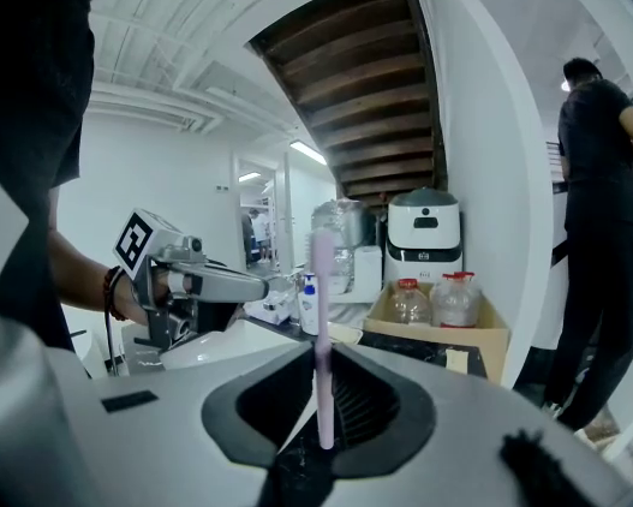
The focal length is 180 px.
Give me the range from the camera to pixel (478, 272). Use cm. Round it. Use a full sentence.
Along the camera's viewing axis, pixel (478, 272) is 83cm out.
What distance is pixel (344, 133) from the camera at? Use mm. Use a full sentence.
From the viewpoint of this photo, pixel (344, 133) is 1697mm away.
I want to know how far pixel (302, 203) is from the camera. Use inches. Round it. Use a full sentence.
Measured from the camera, pixel (302, 203) is 142in away.
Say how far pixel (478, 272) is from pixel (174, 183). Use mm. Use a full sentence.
The straight-line distance between pixel (478, 272) and pixel (174, 183) is 2922mm.
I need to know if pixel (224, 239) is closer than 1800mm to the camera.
no
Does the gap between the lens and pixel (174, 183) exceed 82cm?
yes
